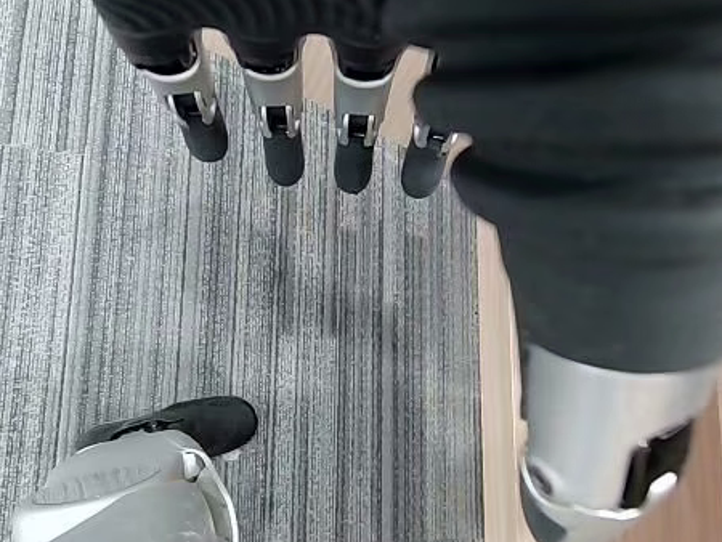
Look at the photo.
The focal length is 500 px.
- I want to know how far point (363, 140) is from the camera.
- 6.7 inches
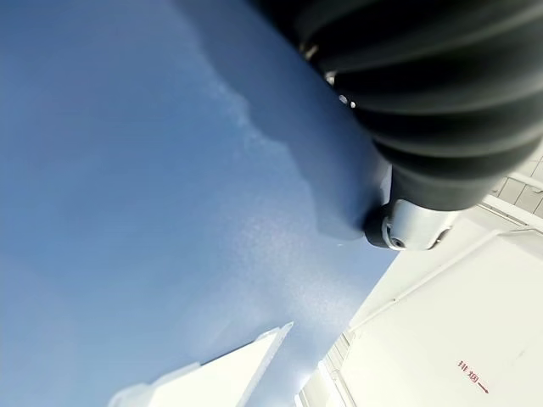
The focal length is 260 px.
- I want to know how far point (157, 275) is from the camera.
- 2.8 inches
